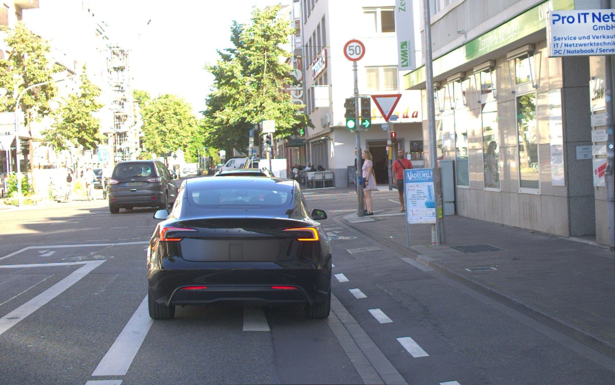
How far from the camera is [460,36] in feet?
85.7

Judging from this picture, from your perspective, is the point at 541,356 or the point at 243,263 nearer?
the point at 541,356

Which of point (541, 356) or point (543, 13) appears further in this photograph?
point (543, 13)

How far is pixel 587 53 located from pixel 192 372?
8.28m

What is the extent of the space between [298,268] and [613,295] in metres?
3.46

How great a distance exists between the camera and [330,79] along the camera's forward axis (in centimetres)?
6517

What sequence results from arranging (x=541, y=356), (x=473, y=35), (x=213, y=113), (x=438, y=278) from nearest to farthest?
(x=541, y=356)
(x=438, y=278)
(x=473, y=35)
(x=213, y=113)

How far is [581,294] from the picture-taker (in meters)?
11.6

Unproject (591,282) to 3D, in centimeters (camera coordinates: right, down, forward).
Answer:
(322, 105, 1235)

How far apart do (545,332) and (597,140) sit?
8492 millimetres

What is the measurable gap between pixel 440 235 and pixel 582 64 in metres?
4.75

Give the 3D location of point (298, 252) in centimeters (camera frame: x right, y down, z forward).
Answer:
(-7, 59, 1019)

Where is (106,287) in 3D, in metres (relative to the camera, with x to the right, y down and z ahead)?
(-2.71, 1.33, 14.92)

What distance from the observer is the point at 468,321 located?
10.6 meters

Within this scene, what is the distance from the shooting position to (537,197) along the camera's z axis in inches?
777

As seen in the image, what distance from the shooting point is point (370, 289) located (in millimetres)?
14058

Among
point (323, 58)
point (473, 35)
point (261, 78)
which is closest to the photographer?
point (473, 35)

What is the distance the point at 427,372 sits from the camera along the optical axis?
827 cm

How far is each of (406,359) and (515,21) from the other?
1298 cm

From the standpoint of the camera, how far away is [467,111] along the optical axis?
83.5 feet

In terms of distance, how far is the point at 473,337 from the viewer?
9726mm

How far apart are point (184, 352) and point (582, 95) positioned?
32.7 feet

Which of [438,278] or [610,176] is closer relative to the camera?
[438,278]
